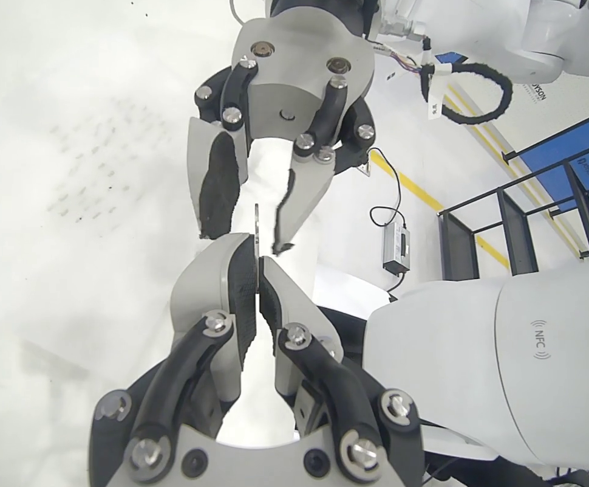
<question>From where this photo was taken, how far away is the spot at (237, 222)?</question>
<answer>31.7 centimetres</answer>
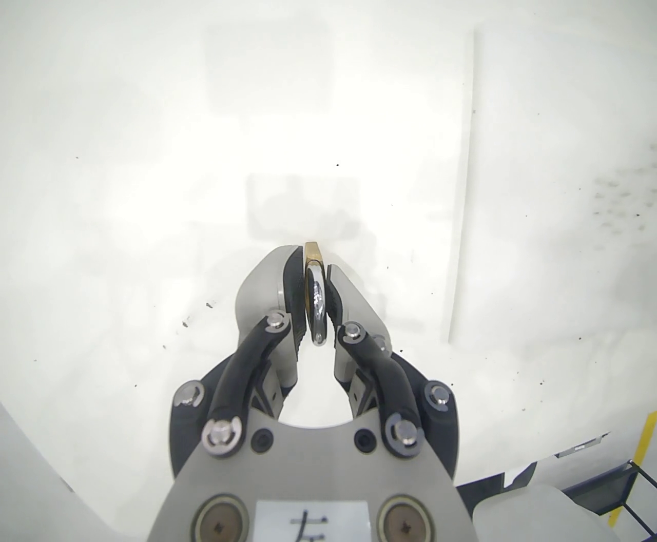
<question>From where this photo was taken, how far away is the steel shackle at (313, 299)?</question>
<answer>10.3 centimetres</answer>
